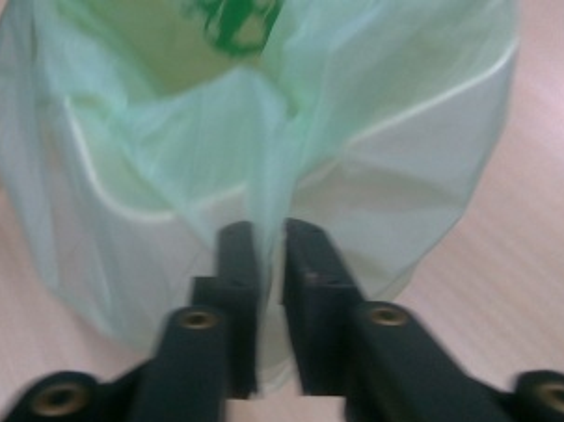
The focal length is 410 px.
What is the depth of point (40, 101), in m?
0.164
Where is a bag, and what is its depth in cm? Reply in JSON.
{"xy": [194, 116], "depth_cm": 14.0}
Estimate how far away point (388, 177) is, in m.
0.116
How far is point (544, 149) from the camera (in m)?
0.271
